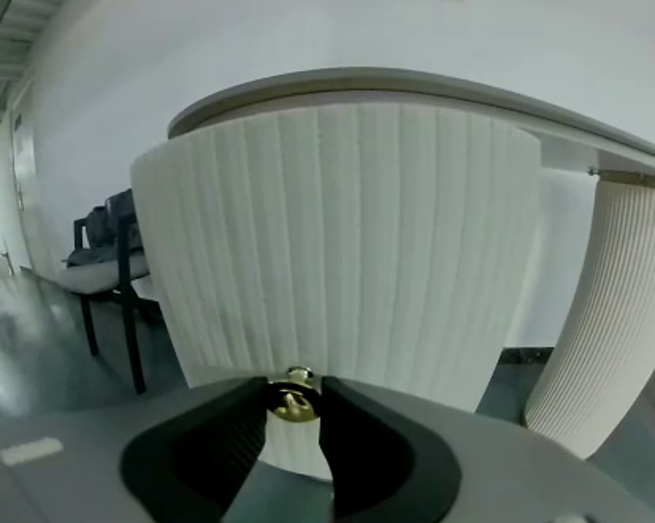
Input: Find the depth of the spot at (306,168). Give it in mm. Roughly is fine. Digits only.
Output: 87
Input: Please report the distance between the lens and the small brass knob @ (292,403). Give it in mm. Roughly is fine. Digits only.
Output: 96
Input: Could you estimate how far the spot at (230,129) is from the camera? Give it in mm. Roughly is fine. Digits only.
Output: 85
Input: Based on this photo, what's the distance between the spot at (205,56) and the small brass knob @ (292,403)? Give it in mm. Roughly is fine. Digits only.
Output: 1118
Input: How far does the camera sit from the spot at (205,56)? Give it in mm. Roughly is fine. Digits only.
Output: 666
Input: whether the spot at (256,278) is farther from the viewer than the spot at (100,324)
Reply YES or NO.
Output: NO
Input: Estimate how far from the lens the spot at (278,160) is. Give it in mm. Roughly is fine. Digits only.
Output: 87
